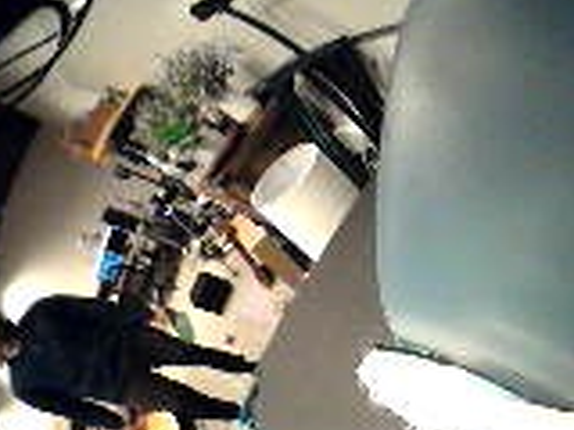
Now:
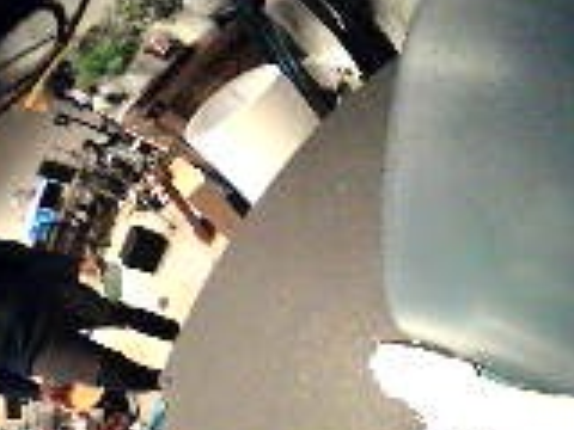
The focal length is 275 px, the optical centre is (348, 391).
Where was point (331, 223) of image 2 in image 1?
[364, 277]
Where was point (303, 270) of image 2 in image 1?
[349, 305]
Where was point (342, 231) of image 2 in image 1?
[370, 281]
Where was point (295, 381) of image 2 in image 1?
[346, 366]
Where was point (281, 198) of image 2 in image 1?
[336, 254]
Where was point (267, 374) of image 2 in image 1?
[329, 365]
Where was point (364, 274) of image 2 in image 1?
[381, 304]
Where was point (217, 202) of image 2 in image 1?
[277, 254]
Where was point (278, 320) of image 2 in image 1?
[335, 334]
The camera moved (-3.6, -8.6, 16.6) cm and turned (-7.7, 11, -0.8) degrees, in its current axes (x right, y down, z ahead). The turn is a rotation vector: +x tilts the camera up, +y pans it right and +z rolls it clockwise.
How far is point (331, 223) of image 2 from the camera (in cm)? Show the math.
Same point in image 1: (364, 277)
Lens distortion: too large to triangulate
Depth ≈ 23.1 cm
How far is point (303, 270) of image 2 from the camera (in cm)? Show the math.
Same point in image 1: (349, 305)
Lens distortion: too large to triangulate
Depth ≈ 24.3 cm
